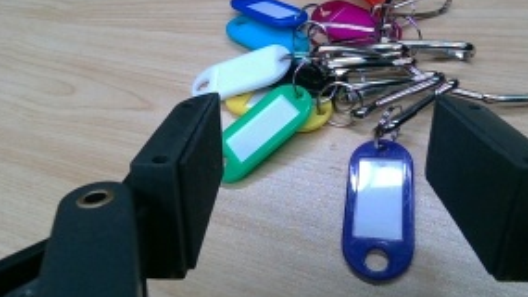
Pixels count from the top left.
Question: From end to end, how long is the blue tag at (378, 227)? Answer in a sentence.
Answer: It comes to about 1.8 inches.

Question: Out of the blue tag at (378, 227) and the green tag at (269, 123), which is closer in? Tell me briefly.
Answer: The blue tag, I think.

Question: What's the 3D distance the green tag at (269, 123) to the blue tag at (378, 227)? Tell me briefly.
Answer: 2.1 inches

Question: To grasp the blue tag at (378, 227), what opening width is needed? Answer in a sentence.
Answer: My estimate is 0.8 inches.

